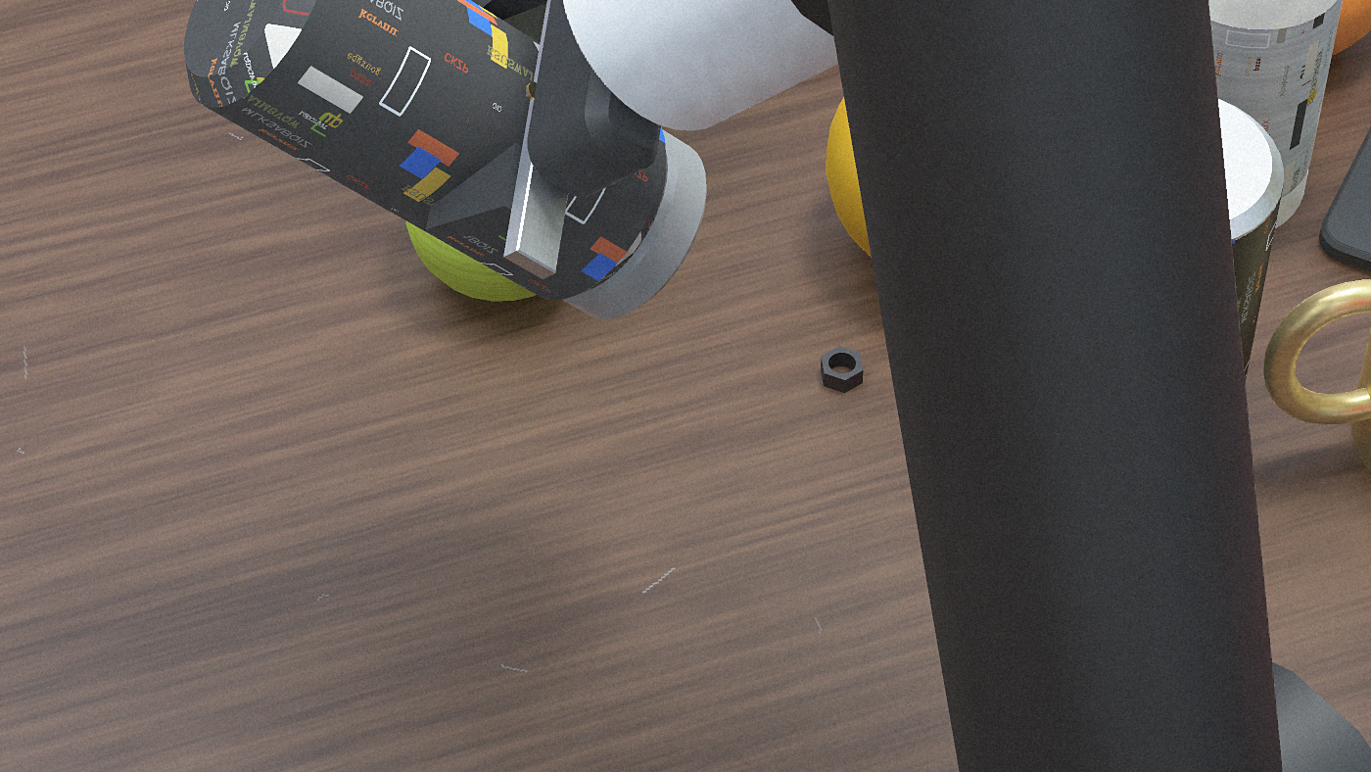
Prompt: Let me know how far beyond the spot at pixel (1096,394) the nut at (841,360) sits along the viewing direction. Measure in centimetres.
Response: 42.4

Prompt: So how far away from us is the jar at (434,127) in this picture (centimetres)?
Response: 93.9

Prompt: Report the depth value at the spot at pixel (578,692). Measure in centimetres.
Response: 107.1

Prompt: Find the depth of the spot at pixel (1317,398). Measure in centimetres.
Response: 111.0

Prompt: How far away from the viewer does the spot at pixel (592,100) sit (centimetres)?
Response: 89.8

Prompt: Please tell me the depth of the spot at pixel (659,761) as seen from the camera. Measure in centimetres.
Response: 105.4

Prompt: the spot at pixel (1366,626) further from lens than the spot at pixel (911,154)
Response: yes

